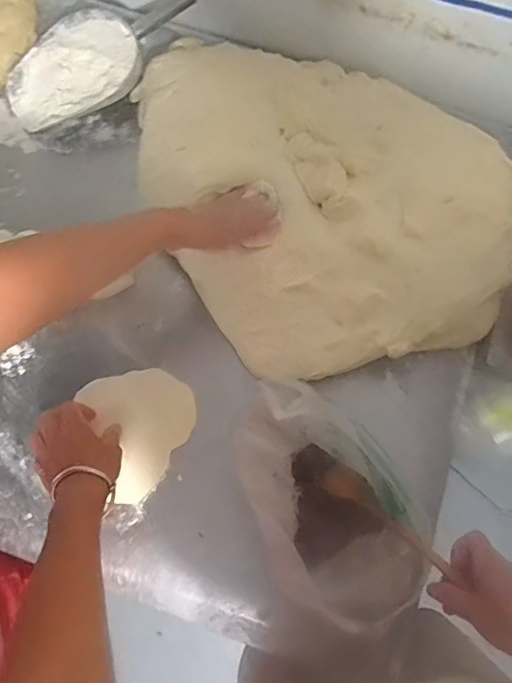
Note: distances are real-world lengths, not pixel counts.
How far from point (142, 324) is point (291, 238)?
23.0 cm

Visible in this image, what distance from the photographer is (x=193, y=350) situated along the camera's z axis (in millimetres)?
640

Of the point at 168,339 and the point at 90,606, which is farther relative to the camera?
the point at 168,339

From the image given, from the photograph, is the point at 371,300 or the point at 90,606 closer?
the point at 90,606

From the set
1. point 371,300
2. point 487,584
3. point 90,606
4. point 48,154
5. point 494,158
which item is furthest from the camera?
point 48,154

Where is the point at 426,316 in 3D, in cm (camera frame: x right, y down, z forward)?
(20.3, -3.0, 58.3)

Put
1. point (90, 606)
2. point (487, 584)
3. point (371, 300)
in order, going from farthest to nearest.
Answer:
point (371, 300) → point (487, 584) → point (90, 606)

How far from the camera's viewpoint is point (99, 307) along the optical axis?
26.15 inches

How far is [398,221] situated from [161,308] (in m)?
0.322

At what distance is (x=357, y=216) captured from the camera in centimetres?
58.4

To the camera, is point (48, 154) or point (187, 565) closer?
point (187, 565)

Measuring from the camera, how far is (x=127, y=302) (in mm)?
666

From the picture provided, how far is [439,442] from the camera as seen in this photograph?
2.106 ft

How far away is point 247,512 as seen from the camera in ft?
1.887

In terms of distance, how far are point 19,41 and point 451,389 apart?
80.3cm

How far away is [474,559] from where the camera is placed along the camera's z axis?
1.662ft

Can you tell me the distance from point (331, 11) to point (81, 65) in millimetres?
368

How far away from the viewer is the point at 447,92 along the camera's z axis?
73.4 centimetres

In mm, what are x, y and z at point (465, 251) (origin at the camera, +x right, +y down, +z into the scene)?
(252, -108, 584)

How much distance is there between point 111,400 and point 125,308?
12.6 centimetres

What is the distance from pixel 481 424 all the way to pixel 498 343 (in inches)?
13.54

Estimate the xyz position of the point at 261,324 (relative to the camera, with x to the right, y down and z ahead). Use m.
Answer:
(0.006, -0.022, 0.599)

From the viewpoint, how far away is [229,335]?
2.043 feet
